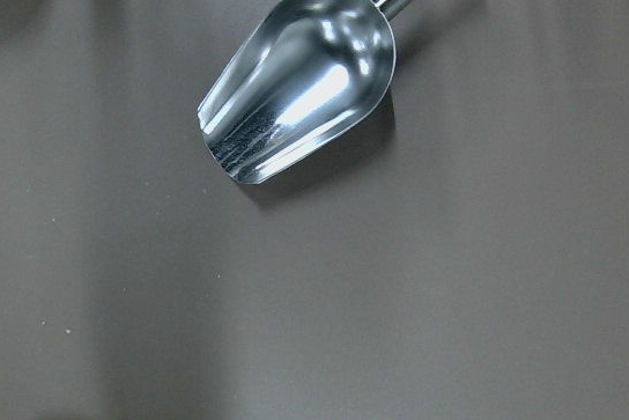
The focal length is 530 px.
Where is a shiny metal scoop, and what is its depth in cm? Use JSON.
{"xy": [312, 71], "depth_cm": 36.6}
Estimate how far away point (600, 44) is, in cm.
38.1
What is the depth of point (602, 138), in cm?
37.8
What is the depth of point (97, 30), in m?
0.406
